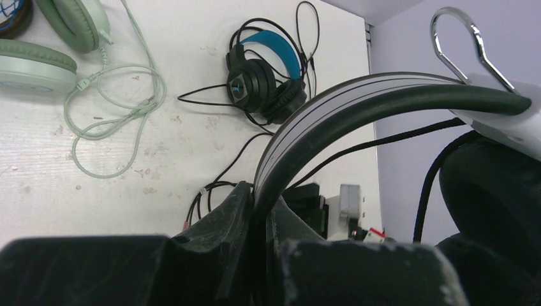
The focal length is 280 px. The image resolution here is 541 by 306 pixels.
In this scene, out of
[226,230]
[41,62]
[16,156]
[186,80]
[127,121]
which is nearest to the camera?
[226,230]

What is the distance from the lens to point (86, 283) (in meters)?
0.031

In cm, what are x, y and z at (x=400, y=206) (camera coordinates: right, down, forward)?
(39.5, 15.0, 82.6)

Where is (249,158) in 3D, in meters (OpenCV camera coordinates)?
(-0.042, 0.004, 0.580)

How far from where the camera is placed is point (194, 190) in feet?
1.670

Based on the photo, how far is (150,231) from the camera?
1.515 feet

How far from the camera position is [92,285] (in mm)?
31

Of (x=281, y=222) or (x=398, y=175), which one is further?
(x=398, y=175)

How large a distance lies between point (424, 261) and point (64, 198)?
488 mm

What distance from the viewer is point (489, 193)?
12.2cm

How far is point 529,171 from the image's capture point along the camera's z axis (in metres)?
0.105

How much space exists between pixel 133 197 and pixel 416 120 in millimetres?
745

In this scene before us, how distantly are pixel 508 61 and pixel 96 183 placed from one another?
2.839ft

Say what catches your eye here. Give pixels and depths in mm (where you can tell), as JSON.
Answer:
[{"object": "bent chrome wire slider", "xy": [459, 38]}, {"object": "smooth arched headband", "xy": [356, 95], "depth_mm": 95}]

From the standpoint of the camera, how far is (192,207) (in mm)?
502

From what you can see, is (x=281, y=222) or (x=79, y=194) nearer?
(x=281, y=222)

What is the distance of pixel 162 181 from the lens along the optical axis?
479mm

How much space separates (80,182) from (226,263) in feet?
1.467
